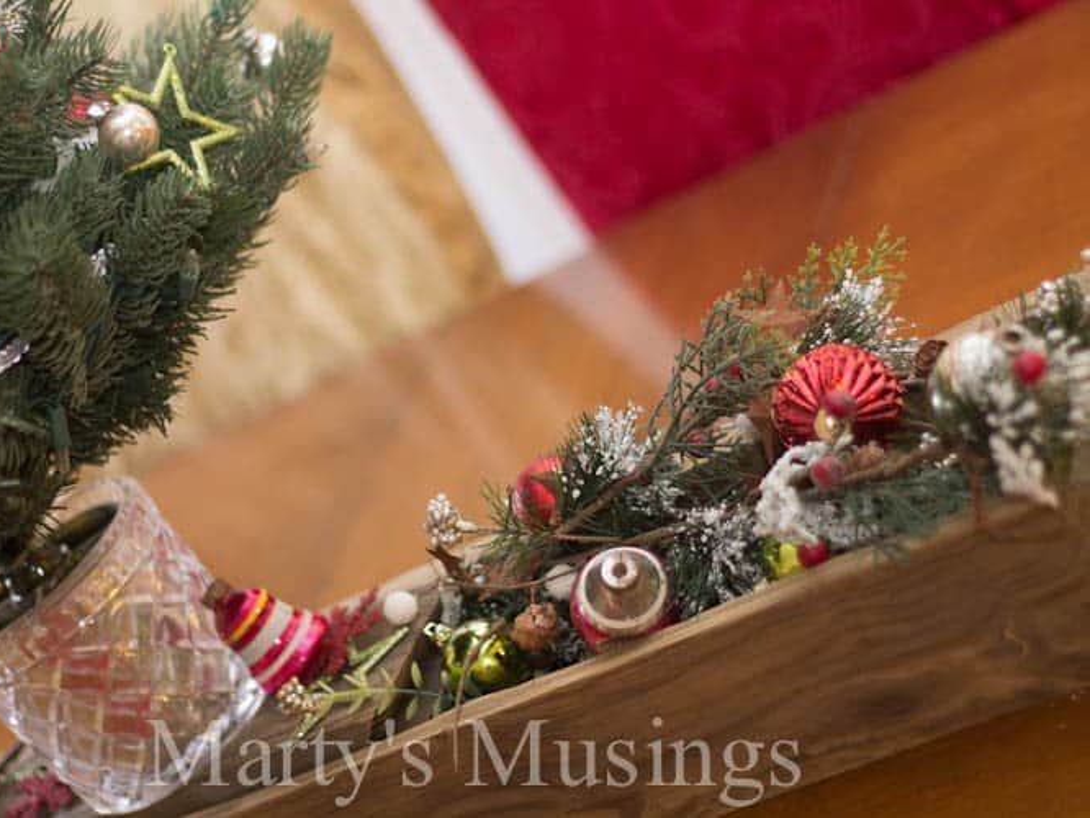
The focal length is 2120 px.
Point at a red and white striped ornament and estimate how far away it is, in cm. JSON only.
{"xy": [269, 635], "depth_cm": 104.3}
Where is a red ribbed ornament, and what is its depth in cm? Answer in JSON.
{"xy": [842, 382], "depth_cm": 90.1}
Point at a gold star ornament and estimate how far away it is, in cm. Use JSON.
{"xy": [185, 112], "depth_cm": 106.8}
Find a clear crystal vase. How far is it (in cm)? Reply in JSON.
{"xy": [115, 663], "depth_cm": 101.0}
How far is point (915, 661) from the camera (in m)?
0.879
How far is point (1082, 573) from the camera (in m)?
0.844
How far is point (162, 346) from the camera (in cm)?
103.4
